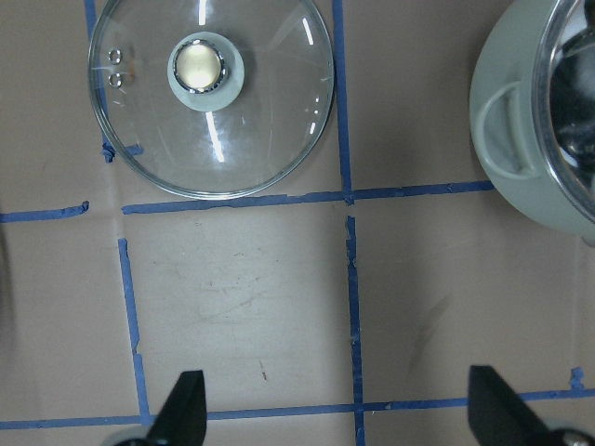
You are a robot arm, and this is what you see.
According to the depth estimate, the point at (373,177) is four hundred forty millimetres from the camera.
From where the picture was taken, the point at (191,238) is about four hundred fifty-two millimetres away.
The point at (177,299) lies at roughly four hundred sixty-two millimetres from the camera.
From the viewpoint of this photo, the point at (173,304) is four hundred sixty-three millimetres away.
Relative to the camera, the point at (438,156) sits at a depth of four hundred thirty-six millimetres.
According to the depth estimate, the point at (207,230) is four hundred fifty millimetres from the camera.
